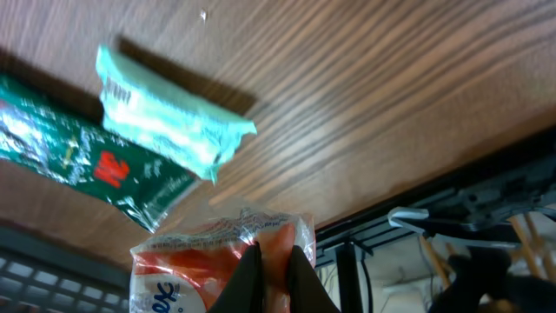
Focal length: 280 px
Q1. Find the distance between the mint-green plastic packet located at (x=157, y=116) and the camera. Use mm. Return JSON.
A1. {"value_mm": 224}

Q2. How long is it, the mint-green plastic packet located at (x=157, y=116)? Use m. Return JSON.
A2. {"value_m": 0.113}

